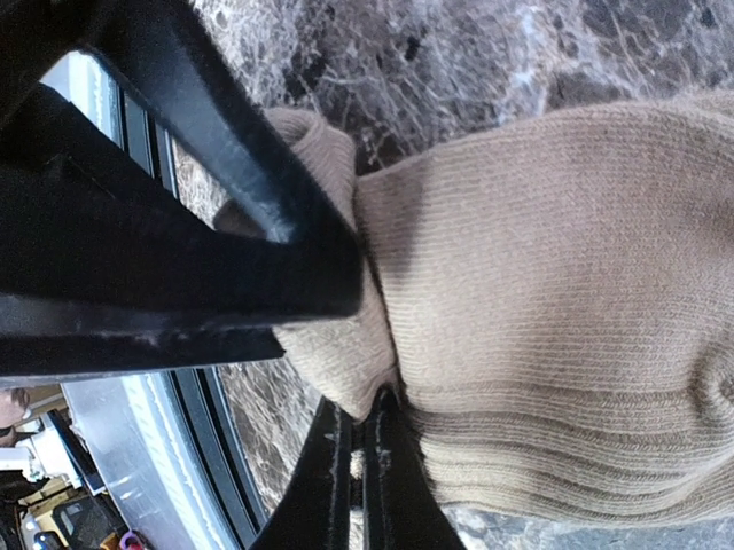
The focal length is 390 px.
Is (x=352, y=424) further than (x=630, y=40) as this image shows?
Yes

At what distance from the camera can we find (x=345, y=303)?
0.07m

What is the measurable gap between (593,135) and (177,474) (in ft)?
0.84

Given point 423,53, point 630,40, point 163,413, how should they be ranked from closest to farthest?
point 630,40, point 423,53, point 163,413

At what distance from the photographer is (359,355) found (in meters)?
0.07

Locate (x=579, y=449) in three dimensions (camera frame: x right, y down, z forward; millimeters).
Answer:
(43, 33, 61)

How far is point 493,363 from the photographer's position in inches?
2.67

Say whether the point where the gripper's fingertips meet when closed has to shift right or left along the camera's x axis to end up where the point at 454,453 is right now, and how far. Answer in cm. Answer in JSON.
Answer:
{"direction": "right", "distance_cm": 2.0}

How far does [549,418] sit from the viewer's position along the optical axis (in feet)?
0.21

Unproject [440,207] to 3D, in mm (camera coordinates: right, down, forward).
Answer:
(15, -12, 66)

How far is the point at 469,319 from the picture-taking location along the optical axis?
68mm

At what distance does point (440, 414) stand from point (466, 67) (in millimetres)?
69

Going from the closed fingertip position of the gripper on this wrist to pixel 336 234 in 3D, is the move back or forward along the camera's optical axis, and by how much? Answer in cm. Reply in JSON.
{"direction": "back", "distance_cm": 1.6}

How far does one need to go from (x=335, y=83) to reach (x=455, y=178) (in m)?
0.04

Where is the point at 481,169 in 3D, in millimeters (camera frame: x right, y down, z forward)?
(21, -18, 61)

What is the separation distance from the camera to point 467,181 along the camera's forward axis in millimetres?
63

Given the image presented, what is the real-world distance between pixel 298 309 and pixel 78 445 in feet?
2.59

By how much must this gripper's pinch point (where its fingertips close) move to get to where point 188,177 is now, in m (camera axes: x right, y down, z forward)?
(-0.059, -0.064, 0.044)

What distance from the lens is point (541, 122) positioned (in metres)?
0.06

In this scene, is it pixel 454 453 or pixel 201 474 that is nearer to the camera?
pixel 454 453

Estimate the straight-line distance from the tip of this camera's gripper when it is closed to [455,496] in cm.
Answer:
3.3

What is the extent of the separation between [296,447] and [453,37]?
126 millimetres

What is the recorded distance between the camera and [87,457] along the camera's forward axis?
0.53 metres

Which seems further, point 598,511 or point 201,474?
point 201,474

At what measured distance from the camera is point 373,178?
0.07m

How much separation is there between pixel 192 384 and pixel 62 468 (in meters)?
0.84

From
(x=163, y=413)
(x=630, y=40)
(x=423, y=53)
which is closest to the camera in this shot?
(x=630, y=40)
